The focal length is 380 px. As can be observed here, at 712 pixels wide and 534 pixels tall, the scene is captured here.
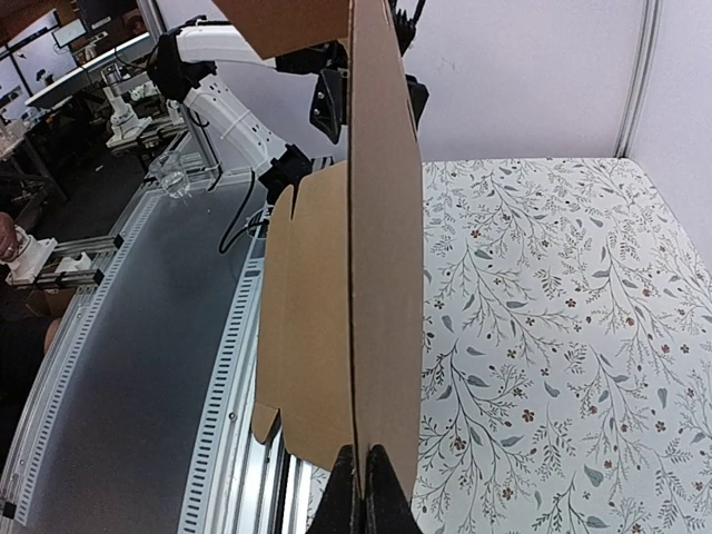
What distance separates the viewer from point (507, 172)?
749mm

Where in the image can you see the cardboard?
[384,278]

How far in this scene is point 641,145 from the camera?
27.11 inches

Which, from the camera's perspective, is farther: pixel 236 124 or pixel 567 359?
pixel 236 124

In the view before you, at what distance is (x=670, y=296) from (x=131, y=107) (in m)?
1.663

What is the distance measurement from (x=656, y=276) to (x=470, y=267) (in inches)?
13.65

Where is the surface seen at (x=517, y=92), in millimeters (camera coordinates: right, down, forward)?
(342, -368, 708)

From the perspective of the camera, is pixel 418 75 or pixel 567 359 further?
pixel 418 75

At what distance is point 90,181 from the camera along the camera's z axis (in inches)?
115.52

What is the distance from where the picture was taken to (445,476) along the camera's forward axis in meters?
0.397

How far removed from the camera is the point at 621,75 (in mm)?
631

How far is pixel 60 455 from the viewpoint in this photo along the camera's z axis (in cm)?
45.8

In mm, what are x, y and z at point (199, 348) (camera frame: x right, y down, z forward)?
(-258, 137, 574)

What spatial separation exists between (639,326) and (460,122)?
55.3 cm

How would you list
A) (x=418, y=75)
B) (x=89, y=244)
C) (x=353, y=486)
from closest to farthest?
(x=353, y=486), (x=418, y=75), (x=89, y=244)

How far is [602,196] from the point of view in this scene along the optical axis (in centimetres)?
66.3

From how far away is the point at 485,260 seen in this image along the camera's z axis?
1.981ft

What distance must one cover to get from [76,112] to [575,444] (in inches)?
175.42
